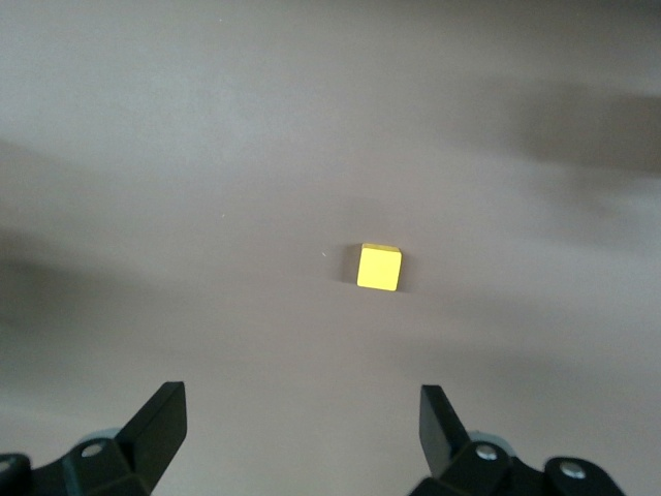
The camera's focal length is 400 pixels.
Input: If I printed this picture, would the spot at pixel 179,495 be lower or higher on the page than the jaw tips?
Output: lower
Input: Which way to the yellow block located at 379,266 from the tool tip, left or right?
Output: right
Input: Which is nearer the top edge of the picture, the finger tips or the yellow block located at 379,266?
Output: the yellow block located at 379,266
